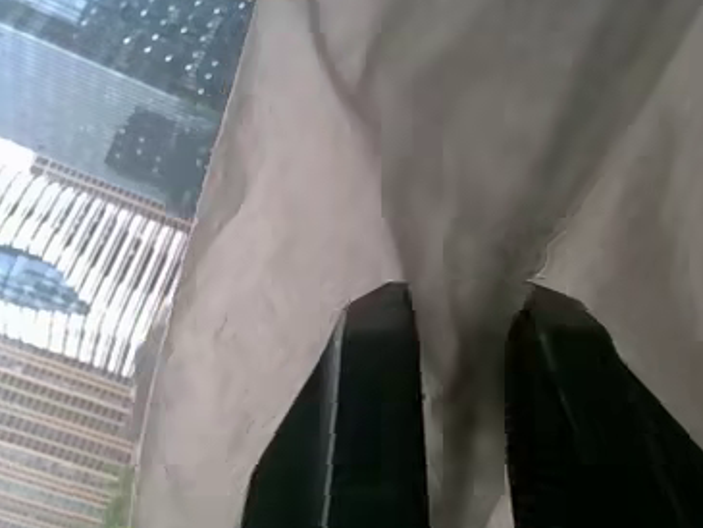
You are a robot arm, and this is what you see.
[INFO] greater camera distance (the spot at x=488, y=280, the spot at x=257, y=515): The spot at x=488, y=280.
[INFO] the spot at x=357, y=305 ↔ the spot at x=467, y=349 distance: 0.015 m.
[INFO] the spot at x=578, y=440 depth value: 0.067 m.
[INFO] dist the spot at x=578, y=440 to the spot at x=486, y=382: 0.022 m.
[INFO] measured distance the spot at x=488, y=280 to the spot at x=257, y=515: 0.040 m.
